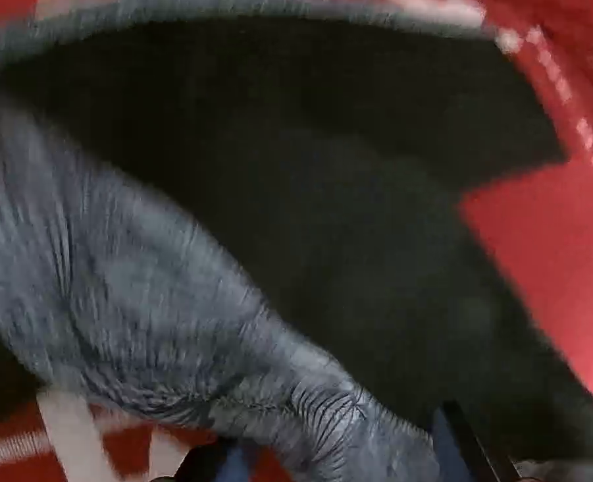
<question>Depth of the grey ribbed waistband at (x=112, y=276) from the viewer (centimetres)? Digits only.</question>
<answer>12.2</answer>
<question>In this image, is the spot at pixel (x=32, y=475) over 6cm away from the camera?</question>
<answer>yep</answer>
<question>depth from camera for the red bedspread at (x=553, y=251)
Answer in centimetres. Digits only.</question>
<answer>24.7</answer>
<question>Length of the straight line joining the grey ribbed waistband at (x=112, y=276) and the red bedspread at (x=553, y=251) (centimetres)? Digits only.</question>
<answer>27.0</answer>
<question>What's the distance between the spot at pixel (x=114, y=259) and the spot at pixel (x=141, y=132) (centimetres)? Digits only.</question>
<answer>5.7</answer>
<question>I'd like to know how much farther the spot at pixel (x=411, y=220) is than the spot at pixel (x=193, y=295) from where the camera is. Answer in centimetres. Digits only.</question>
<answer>5.2</answer>
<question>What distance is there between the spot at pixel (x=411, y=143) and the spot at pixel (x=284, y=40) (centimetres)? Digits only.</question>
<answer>8.8</answer>
